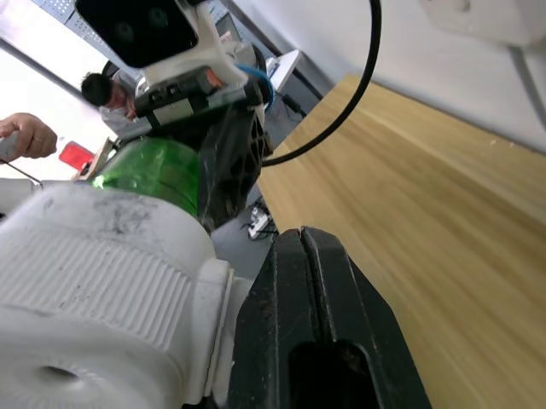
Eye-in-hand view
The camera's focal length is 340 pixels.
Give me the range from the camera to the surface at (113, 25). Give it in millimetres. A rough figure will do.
138
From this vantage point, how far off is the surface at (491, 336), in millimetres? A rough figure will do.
264
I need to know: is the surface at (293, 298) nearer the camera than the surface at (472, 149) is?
yes
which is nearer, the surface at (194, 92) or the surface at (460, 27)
surface at (194, 92)
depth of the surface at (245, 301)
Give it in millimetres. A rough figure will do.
66
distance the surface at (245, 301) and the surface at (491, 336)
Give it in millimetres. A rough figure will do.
280
